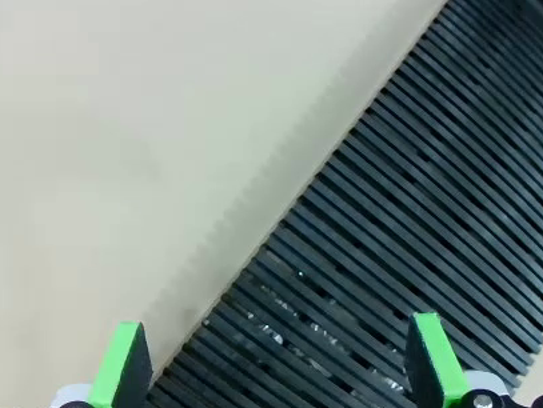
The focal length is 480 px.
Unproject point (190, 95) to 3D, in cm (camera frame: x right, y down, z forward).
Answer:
(-4.6, -6.1, 26.4)

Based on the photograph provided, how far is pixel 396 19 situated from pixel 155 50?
0.15 m

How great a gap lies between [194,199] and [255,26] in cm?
11.1

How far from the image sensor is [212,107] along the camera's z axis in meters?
0.27

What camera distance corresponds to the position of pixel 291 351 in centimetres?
23.4

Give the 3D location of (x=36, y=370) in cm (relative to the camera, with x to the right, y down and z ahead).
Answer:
(-12.8, 9.1, 23.1)

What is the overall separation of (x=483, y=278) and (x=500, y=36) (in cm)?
15.4

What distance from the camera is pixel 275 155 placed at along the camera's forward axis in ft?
0.88

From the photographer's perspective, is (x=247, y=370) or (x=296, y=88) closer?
(x=247, y=370)

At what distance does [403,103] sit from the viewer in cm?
25.9

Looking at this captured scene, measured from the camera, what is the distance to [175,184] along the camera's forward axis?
0.842 ft

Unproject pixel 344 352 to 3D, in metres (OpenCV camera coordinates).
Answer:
(0.038, 0.077, 0.239)

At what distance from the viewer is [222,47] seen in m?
0.27

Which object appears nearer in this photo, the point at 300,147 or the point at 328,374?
the point at 328,374

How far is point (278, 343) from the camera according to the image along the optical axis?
233 millimetres

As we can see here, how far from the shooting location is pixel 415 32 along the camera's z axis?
293 mm

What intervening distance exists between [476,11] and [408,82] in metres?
0.08

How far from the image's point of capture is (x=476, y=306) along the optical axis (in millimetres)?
251

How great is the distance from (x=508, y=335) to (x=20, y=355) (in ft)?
0.91

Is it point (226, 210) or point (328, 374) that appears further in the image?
point (226, 210)
